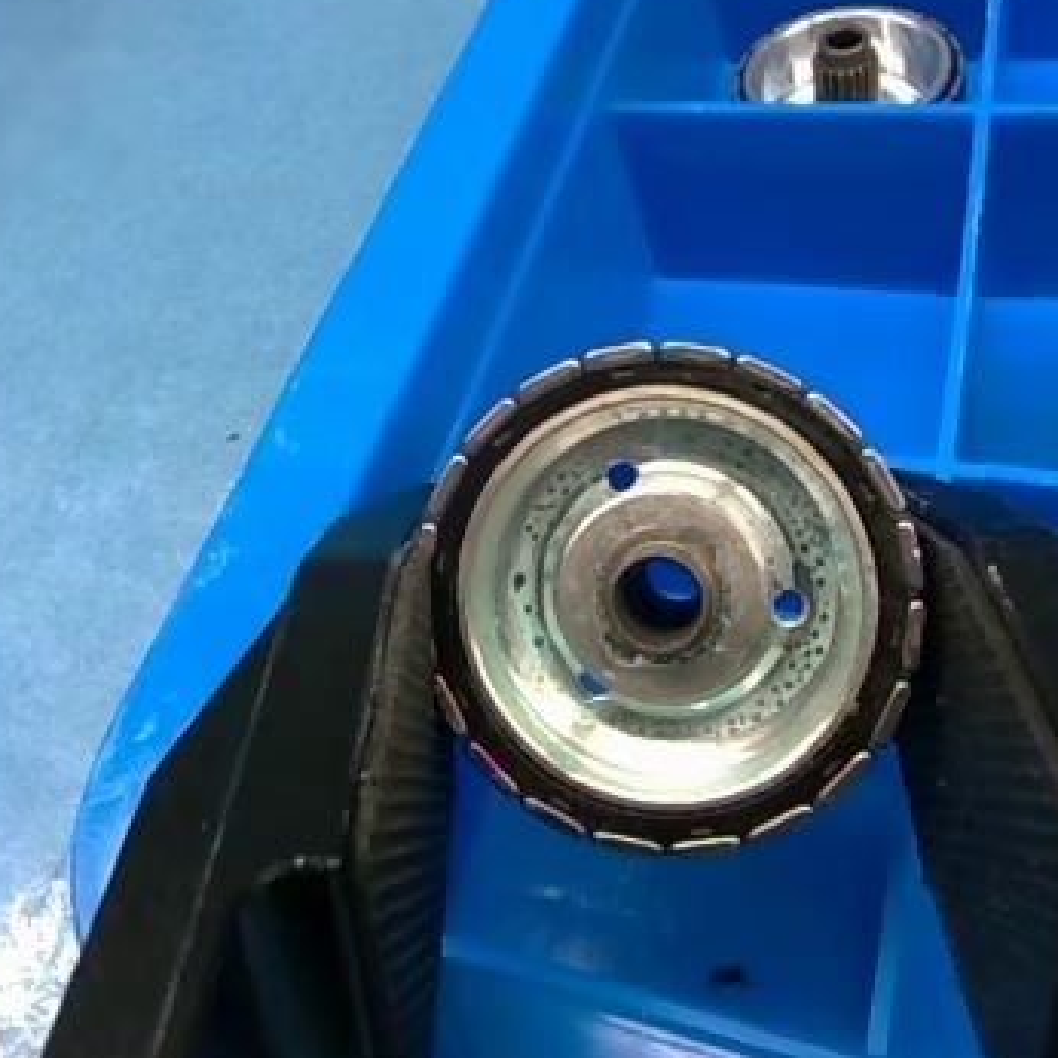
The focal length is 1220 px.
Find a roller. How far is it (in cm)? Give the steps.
Location: (677, 591)
Edge pixels: (672, 347), (672, 851)
Apparent span = 851 - 347 = 504 px
Actual span ≈ 3.7 cm
Depth = focal length × actual span / apparent span = 1220 × 3.7 / 504 = 9.0 cm
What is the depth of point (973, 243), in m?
0.18
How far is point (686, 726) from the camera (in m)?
0.09
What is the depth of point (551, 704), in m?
0.09
